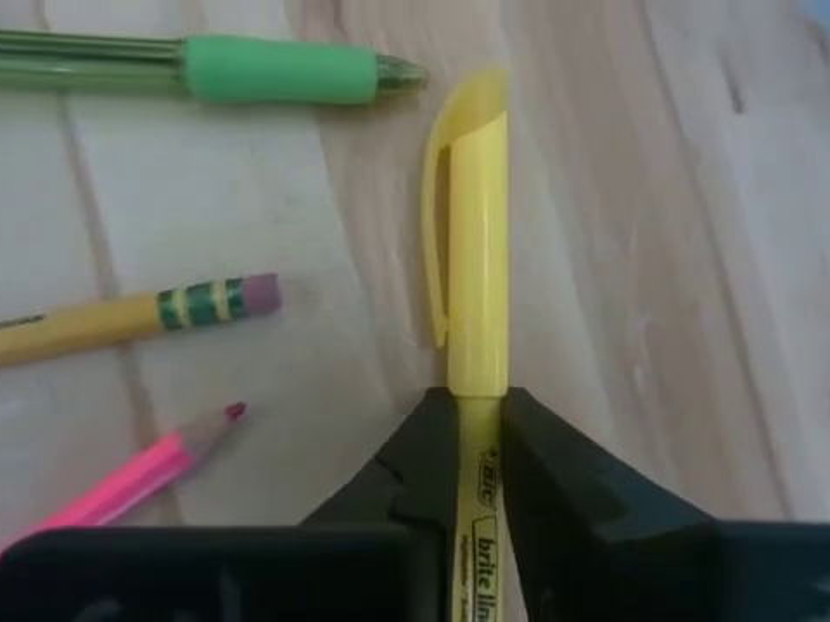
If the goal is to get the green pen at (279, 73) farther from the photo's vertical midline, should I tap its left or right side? Right
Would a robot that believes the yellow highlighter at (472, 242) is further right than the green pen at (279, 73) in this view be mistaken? No
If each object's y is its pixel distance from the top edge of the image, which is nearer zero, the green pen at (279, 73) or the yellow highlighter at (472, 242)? The green pen
